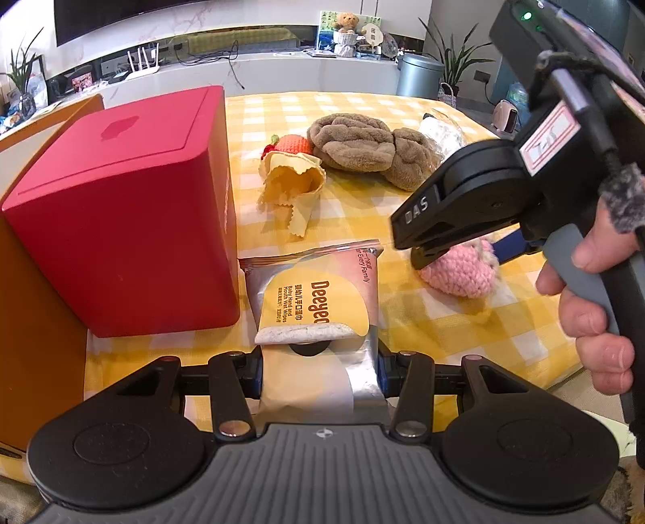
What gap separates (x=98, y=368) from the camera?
0.145 m

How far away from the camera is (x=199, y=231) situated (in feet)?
0.380

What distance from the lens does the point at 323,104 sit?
43.3 centimetres

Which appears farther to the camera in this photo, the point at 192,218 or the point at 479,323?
the point at 479,323

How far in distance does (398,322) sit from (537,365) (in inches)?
4.49

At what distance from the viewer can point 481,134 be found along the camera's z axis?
42.9 centimetres

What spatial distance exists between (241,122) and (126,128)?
305mm

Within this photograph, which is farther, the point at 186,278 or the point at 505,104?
the point at 505,104

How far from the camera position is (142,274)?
4.94 inches

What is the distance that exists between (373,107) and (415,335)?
40.5 centimetres

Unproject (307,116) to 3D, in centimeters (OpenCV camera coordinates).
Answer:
(-2.2, -21.9, 39.4)

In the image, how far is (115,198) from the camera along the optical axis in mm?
91

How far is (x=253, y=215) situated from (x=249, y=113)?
0.247 meters

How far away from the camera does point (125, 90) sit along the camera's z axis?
1090 mm

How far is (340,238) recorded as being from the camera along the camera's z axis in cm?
23.6

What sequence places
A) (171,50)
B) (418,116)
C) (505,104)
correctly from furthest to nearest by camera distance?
(505,104), (171,50), (418,116)

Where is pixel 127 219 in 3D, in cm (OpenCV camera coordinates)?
(-7.7, -2.0, 10.0)

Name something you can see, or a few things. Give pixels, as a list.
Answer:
- wipes [319, 306]
